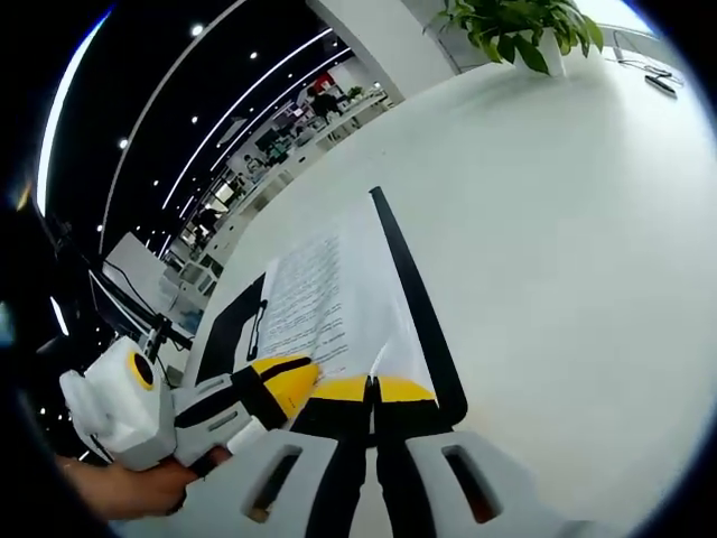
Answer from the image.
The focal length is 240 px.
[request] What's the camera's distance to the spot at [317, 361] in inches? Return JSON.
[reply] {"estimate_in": 7.0}
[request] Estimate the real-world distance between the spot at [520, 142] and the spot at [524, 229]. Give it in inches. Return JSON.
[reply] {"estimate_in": 5.8}
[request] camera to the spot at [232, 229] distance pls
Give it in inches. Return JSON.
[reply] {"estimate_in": 92.2}
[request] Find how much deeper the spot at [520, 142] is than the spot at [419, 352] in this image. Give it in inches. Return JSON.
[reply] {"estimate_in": 2.6}
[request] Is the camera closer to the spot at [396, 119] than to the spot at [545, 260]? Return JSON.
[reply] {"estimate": false}
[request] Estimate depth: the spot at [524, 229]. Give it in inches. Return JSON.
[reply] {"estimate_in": 5.8}
